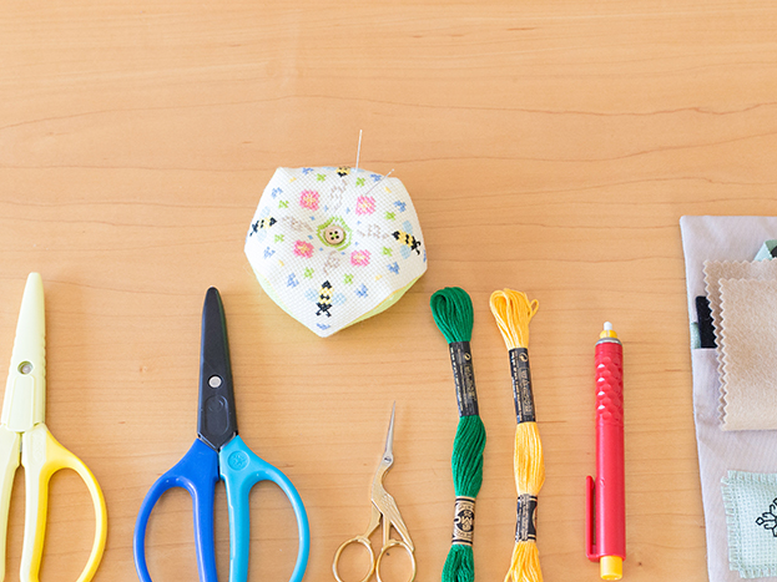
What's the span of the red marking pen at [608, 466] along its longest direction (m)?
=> 0.121 m
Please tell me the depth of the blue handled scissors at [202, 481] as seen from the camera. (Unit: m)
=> 0.496 m
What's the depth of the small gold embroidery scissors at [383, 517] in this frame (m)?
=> 0.506 m
